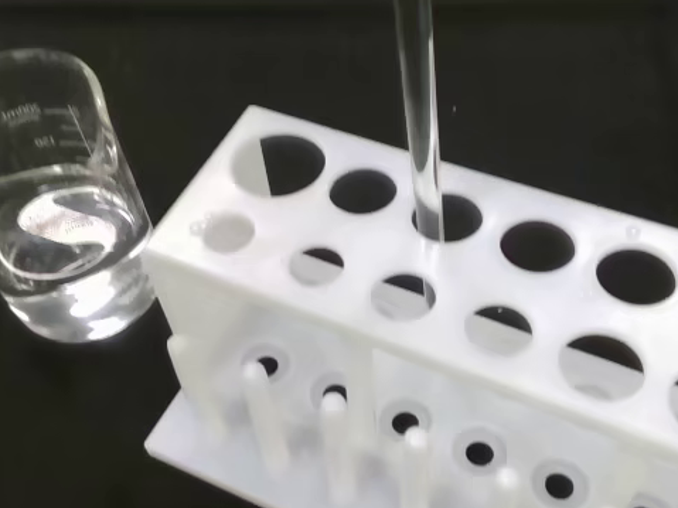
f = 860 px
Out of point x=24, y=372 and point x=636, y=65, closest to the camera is point x=24, y=372.
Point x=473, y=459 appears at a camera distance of 30.4 centimetres.
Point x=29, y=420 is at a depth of 32.9 centimetres.
